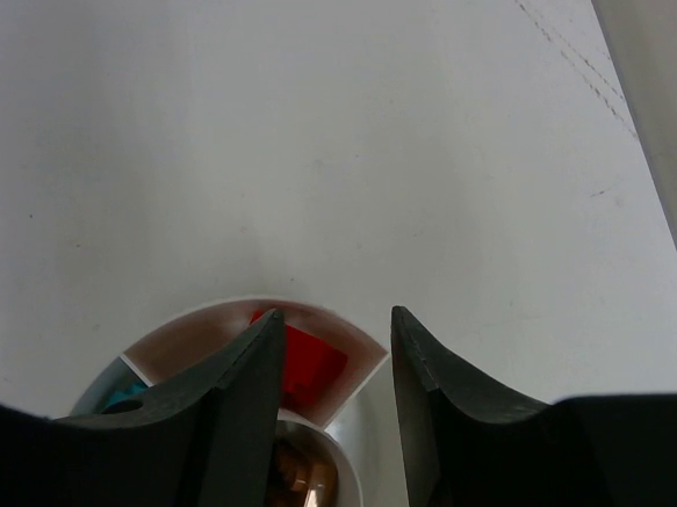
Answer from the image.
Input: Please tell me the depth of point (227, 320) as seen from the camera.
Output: 182 millimeters
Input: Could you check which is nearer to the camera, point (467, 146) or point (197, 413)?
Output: point (197, 413)
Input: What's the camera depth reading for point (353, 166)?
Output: 311 millimeters
